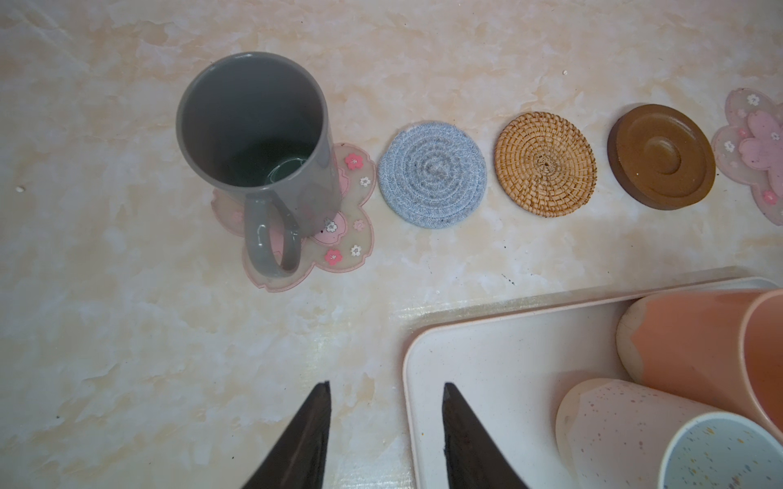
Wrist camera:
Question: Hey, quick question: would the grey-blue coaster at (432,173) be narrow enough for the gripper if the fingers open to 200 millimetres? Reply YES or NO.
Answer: YES

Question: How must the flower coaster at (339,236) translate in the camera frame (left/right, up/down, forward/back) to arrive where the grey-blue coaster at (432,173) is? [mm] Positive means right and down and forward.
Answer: 90, -59, 14

